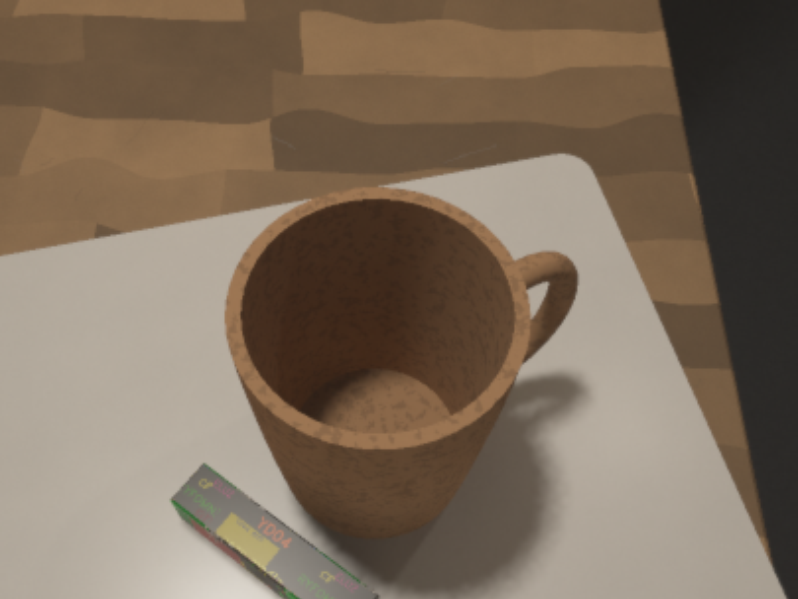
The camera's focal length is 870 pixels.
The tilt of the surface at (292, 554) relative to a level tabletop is 0°.
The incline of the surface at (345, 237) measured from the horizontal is 88°.
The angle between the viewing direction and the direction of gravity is 32°.
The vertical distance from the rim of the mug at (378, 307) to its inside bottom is 9.9 cm.
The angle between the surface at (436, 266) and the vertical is 3°.
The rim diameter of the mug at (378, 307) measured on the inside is 7.7 cm.
